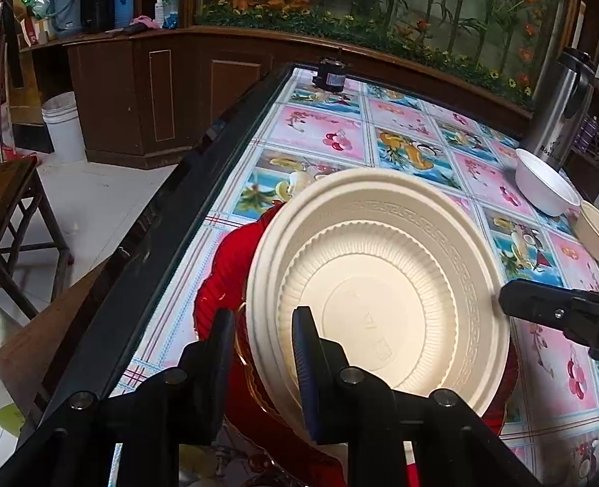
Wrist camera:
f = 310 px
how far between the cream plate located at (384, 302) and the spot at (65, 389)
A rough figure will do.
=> 20 centimetres
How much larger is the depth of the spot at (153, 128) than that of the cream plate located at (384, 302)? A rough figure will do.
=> 119 centimetres
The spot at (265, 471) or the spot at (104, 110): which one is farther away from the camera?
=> The spot at (104, 110)
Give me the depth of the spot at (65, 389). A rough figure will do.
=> 13 centimetres
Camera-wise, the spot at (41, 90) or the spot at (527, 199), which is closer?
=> The spot at (527, 199)
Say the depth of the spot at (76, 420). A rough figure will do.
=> 5 centimetres
